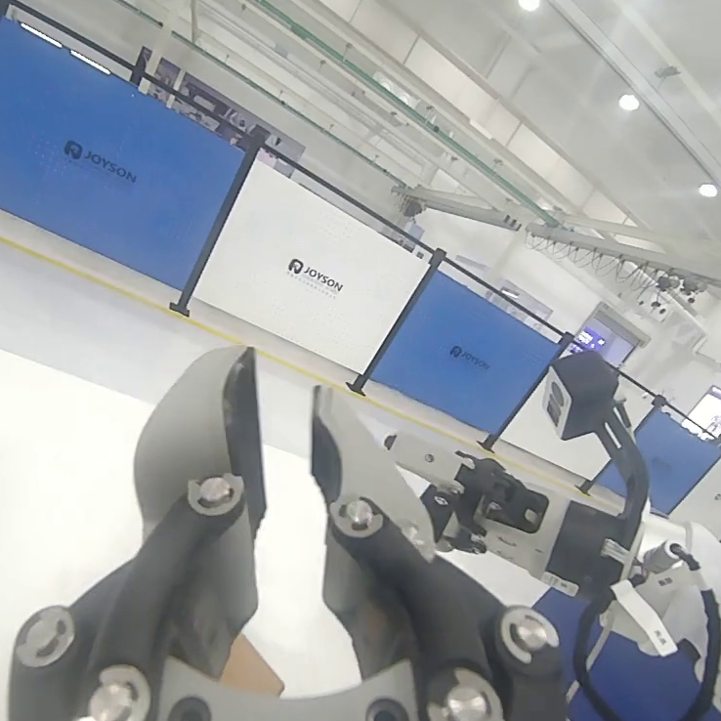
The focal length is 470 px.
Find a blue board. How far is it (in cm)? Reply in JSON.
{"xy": [83, 156], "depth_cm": 262.1}
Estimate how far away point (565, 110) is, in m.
4.703
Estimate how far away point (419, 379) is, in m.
3.703
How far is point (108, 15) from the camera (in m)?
4.325
